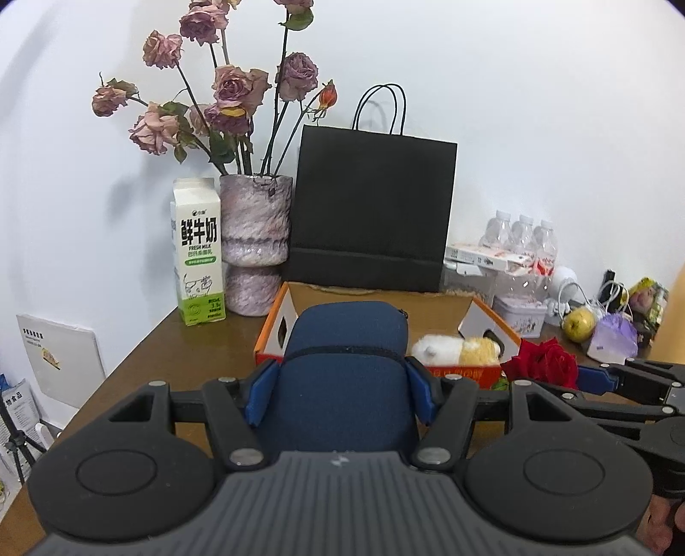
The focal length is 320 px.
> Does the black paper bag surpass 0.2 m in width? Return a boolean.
True
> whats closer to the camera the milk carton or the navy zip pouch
navy zip pouch
